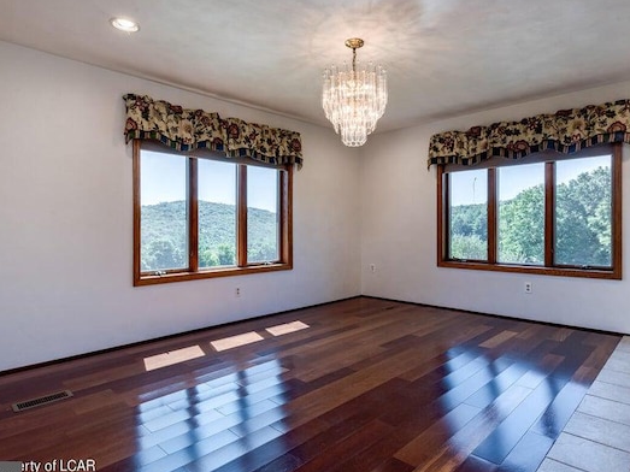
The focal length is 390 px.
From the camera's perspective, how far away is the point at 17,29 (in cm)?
290

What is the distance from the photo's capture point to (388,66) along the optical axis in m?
3.52

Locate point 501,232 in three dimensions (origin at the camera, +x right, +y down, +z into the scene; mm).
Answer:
(2345, -40, 4879)

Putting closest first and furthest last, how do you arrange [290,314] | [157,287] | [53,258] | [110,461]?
[110,461], [53,258], [157,287], [290,314]

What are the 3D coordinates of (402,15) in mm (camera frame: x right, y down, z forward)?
(596, -1496, 2626)

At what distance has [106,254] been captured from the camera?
3618mm

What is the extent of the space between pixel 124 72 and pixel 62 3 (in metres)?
1.15

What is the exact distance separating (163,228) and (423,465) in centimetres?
324

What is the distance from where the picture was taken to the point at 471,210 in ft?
16.8

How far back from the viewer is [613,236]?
3.98 meters

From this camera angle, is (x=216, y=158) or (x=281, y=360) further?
(x=216, y=158)

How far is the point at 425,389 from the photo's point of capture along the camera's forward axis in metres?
2.74

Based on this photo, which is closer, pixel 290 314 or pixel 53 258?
pixel 53 258

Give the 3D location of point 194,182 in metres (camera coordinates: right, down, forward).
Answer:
(-1.30, -0.58, 4.26)

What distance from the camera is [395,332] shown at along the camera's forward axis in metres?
4.17

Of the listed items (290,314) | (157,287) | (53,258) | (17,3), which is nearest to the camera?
(17,3)

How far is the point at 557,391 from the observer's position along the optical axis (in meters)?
2.67

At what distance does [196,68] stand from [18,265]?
2.21 metres

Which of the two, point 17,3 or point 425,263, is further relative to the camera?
point 425,263

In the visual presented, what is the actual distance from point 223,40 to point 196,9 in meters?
0.45

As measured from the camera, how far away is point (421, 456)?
1950 mm

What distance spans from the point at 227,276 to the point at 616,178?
4.25 meters

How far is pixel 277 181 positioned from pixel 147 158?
67.3 inches
